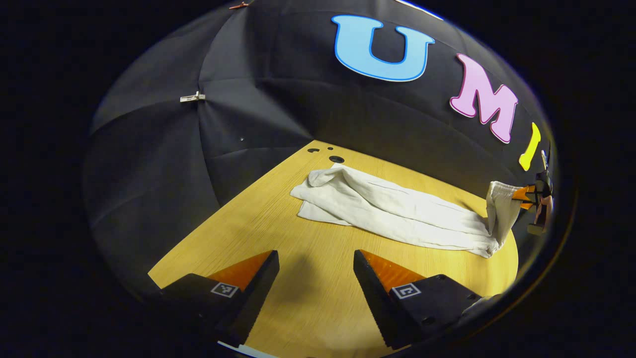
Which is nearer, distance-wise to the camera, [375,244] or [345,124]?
[375,244]

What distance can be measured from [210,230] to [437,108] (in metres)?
0.701

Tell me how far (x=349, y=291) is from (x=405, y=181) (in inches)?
17.02

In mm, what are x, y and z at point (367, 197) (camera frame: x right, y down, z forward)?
(123, 39, 366)

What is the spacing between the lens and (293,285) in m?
0.194

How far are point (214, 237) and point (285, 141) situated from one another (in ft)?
1.715

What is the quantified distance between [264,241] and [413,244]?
310 mm

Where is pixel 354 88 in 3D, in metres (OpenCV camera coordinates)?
(0.120, -0.346, 0.417)

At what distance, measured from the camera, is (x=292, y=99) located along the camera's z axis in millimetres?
524

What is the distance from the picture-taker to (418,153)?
49.0 centimetres

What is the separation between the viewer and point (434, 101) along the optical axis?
0.328 meters

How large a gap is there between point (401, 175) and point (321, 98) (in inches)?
16.49

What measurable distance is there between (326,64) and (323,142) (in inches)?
14.13

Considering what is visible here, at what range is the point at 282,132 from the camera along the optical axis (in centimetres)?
61.5

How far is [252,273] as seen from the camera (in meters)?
0.093

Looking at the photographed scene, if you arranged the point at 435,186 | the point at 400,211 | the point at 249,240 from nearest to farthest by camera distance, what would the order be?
1. the point at 249,240
2. the point at 400,211
3. the point at 435,186

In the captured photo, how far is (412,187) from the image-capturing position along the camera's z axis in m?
0.456

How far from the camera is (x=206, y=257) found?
0.637ft

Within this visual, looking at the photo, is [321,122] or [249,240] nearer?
[249,240]

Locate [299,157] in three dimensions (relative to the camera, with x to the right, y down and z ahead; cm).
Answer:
(-5.8, -9.6, 51.7)

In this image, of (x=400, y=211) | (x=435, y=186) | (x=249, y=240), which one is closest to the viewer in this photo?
(x=249, y=240)

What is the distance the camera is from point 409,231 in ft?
1.009
